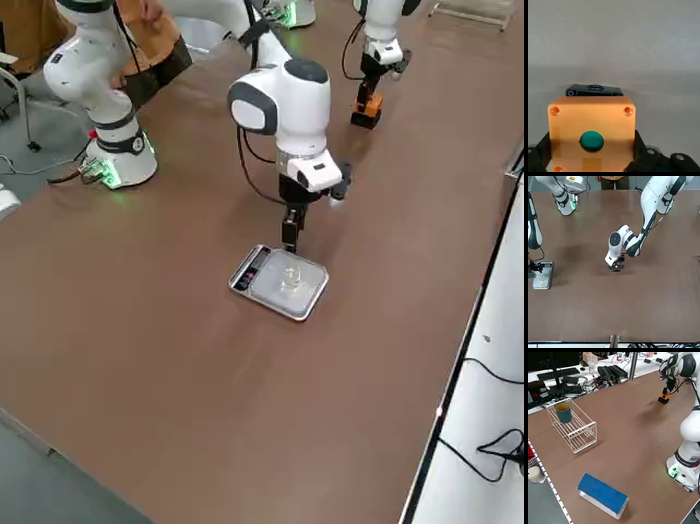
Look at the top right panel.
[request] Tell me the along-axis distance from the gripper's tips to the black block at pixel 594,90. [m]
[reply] About 0.020 m.
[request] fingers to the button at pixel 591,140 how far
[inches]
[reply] About 1.2 in.
